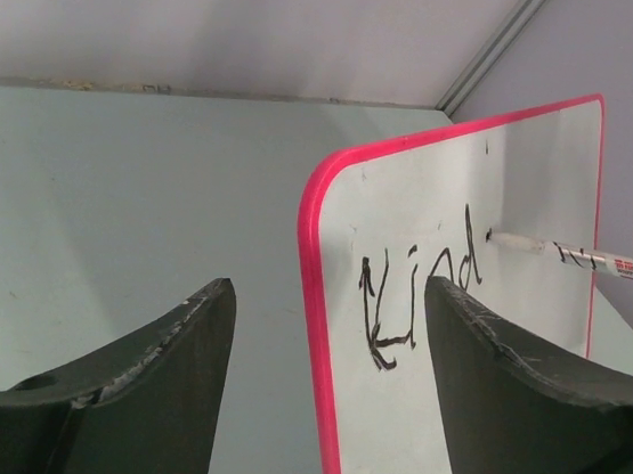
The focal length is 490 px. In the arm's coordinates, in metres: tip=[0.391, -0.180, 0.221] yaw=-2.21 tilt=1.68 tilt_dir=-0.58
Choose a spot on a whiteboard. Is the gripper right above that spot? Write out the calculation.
Whiteboard: pixel (410, 195)
Going straight down, the gripper lands: below the picture
Error right in the picture ≈ 0.037 m
Error up in the picture ≈ 0.065 m
Picture right, in the arm's axes = (cos(yaw), sin(yaw)) = (cos(-2.21), sin(-2.21)) = (-0.597, -0.803)
Picture up, in the arm's axes = (-sin(yaw), cos(yaw)) = (0.803, -0.597)
Move = error right × picture right + error up × picture up = 0.037 × (-0.597, -0.803) + 0.065 × (0.803, -0.597) = (0.030, -0.069) m
Goal = tip + move = (0.391, -0.180) + (0.030, -0.069) = (0.421, -0.249) m
Length of the move = √(0.030² + (-0.069)²) = 0.075 m
Lined up (within 0.02 m)? 0.075 ≥ 0.02, so no
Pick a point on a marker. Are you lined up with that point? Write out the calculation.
Marker: pixel (617, 266)
Going straight down, the gripper lands: below the picture
Error right in the picture ≈ 0.156 m
Error up in the picture ≈ 0.068 m
Picture right, in the arm's axes = (cos(yaw), sin(yaw)) = (cos(-2.21), sin(-2.21)) = (-0.597, -0.803)
Picture up, in the arm's axes = (-sin(yaw), cos(yaw)) = (0.803, -0.597)
Move = error right × picture right + error up × picture up = 0.156 × (-0.597, -0.803) + 0.068 × (0.803, -0.597) = (-0.039, -0.166) m
Goal = tip + move = (0.391, -0.180) + (-0.039, -0.166) = (0.352, -0.346) m
Length of the move = √((-0.039)² + (-0.166)²) = 0.171 m
Lined up (within 0.02 m)? 0.171 ≥ 0.02, so no
